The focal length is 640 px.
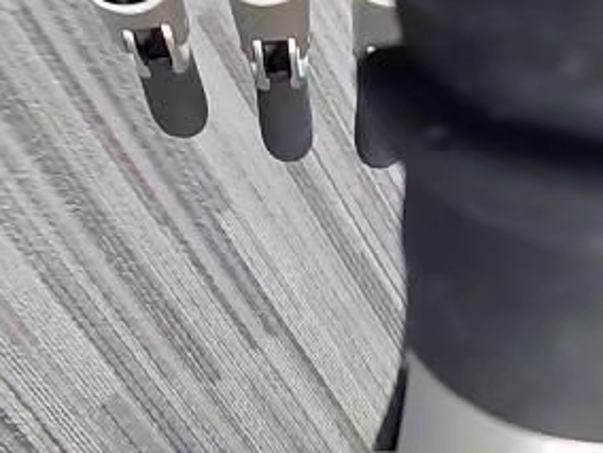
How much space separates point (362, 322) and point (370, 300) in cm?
2.7

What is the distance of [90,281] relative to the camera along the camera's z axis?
23.46 inches

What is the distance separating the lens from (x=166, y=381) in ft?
2.023

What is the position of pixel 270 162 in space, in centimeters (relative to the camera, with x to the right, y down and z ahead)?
(-3.1, -6.6, 69.1)

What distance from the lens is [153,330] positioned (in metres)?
0.616

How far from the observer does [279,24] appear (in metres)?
0.162

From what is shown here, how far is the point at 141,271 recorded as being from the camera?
0.617 meters

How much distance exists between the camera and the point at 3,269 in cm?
56.6

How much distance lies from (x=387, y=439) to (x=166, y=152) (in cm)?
56.7

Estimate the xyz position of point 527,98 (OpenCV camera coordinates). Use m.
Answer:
(0.018, -0.010, 0.050)

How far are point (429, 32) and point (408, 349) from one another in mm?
37

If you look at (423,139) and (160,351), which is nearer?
(423,139)

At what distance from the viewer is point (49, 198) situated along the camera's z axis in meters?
0.588

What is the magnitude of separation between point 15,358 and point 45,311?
0.147 ft

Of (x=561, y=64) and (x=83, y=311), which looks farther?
(x=83, y=311)

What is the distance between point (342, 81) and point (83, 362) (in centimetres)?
40.3

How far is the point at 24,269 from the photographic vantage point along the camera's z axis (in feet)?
1.880

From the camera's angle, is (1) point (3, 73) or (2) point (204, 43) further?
(2) point (204, 43)

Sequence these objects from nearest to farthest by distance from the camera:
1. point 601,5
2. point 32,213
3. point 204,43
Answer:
point 601,5
point 32,213
point 204,43

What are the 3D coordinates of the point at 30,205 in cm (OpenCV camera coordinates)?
(-23.1, -1.7, 58.1)

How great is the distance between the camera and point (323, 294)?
27.74 inches

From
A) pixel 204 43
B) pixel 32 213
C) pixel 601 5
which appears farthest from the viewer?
pixel 204 43

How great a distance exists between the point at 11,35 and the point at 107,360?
0.292 m
